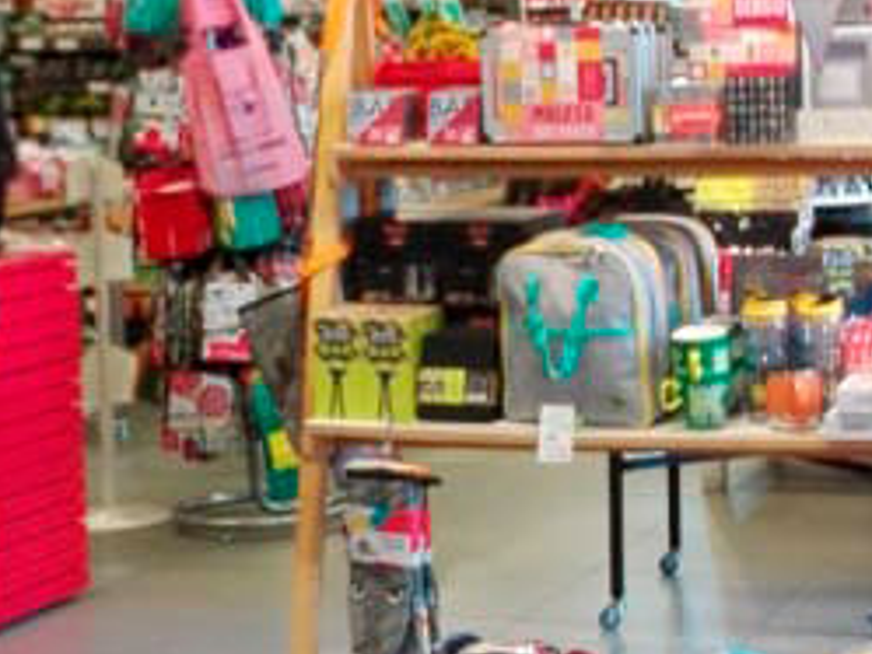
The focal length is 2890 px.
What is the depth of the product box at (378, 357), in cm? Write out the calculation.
Edges: (307, 365), (421, 365)
Physical size ≈ 20.4 cm
Size in the image = 421 - 307 = 114 px
Distance = focal length * physical size / size in the image = 2890 * 20.4 / 114 = 517.2 cm
